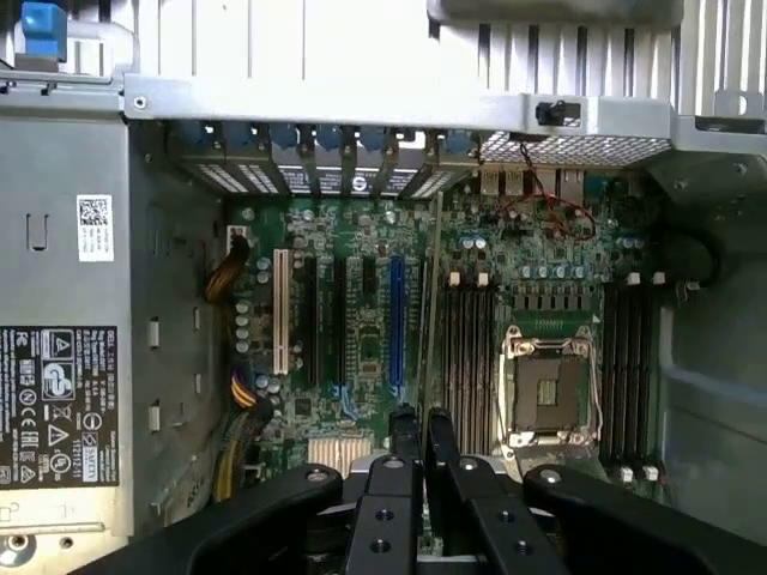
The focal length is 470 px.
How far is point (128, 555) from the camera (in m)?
0.073
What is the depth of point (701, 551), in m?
0.075
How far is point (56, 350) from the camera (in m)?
0.181
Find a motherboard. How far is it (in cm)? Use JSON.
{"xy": [459, 300], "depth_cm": 34.4}
